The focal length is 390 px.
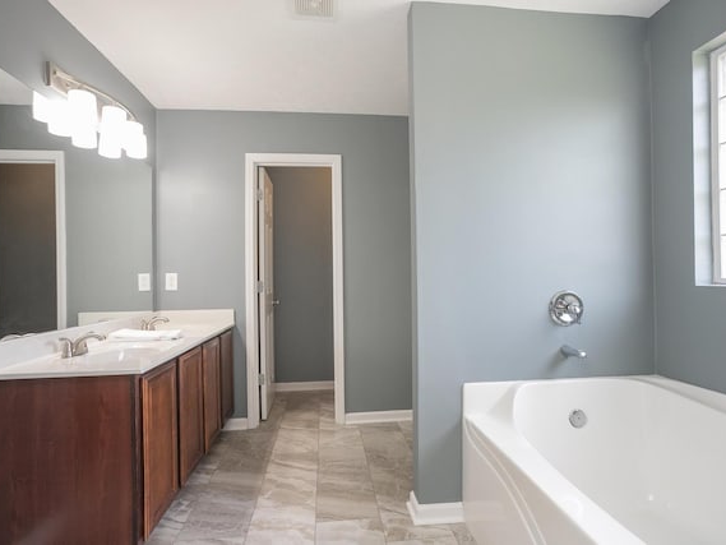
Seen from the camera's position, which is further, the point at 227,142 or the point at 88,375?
the point at 227,142

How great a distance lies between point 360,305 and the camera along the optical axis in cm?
305

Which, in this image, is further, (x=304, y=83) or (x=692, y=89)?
(x=304, y=83)

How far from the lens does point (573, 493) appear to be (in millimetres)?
1088

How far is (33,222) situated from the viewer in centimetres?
174

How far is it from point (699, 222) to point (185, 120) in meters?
3.23

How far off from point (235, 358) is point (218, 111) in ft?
6.12

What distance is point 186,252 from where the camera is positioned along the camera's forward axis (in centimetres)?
292

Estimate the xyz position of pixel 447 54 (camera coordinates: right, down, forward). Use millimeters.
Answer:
(402, -1036, 1822)

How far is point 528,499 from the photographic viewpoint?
118cm

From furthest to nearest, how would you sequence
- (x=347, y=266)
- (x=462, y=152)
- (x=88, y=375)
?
(x=347, y=266) → (x=462, y=152) → (x=88, y=375)

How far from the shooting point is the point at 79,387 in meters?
1.47

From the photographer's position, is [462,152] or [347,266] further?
[347,266]

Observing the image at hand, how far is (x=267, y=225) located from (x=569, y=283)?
7.58 feet

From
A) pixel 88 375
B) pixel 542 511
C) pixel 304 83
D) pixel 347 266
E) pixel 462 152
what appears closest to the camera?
pixel 542 511

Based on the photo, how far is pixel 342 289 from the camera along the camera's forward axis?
302 cm

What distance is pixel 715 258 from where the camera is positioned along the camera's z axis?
170cm

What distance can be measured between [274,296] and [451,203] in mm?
2604

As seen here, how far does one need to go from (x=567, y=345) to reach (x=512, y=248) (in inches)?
21.7

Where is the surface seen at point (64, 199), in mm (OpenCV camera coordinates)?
(-1452, -355, 1924)

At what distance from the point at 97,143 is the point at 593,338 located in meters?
2.87

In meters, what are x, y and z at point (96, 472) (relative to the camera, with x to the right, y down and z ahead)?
(-0.99, 0.74, 1.46)

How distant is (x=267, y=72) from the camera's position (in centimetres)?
241
